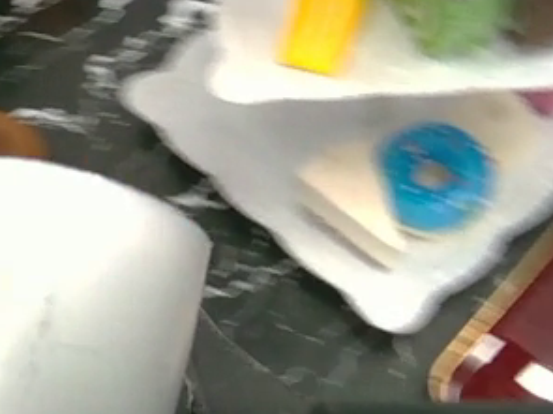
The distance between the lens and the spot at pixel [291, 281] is 19.7 in.
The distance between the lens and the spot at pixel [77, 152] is 21.7 in.
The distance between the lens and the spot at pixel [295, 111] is 22.0 in.
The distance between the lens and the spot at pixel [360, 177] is 19.4 in.
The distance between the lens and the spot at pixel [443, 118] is 21.1 in.
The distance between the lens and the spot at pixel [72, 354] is 2.8 in.
